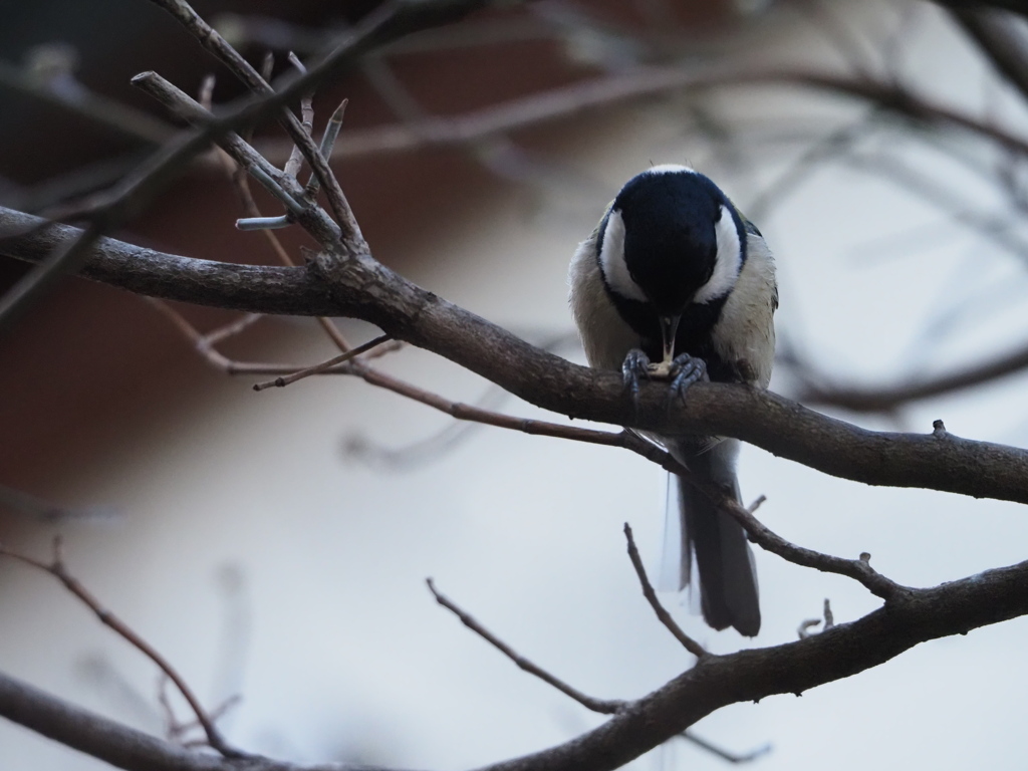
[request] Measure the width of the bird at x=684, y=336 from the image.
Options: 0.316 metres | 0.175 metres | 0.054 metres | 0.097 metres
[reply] 0.054 metres
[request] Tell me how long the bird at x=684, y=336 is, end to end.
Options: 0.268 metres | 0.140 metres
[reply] 0.140 metres
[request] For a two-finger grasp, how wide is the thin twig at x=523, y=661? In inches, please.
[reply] 0.1 inches
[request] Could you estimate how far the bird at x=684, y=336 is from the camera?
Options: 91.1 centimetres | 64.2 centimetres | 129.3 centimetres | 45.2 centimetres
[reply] 45.2 centimetres
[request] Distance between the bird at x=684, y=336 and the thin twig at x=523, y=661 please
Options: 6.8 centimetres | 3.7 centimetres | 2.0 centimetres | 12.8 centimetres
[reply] 12.8 centimetres
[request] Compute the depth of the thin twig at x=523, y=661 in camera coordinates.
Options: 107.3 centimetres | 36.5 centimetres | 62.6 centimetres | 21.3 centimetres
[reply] 36.5 centimetres
